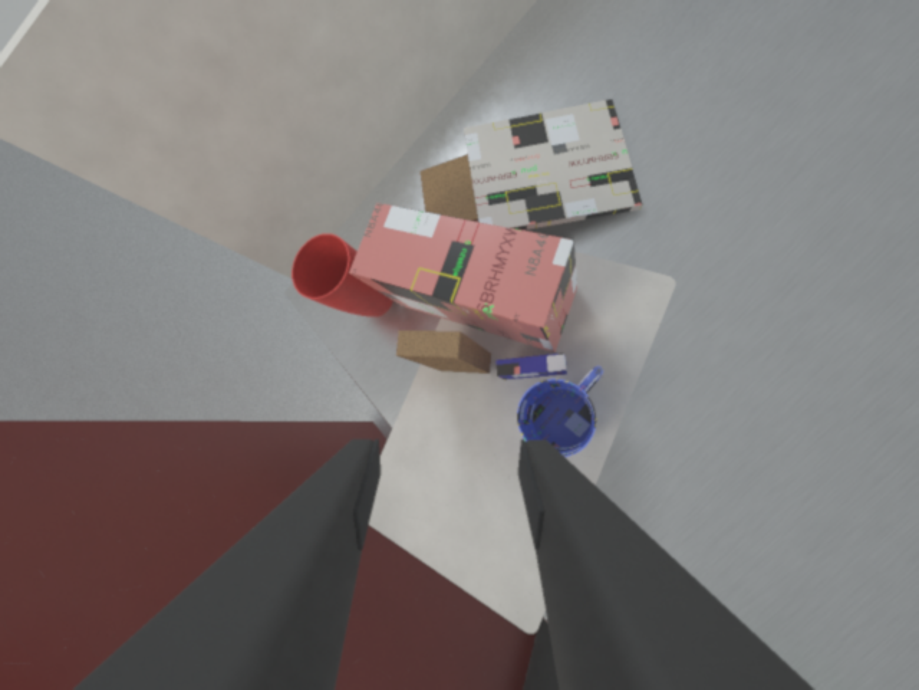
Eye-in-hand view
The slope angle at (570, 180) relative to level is 13 deg.
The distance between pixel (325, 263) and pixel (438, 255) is 19 centimetres.
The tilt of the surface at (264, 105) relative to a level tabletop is 90 deg.
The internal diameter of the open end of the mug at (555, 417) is 7 centimetres.
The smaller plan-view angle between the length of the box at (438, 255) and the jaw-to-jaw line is 21 deg.
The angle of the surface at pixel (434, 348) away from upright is 89 deg.
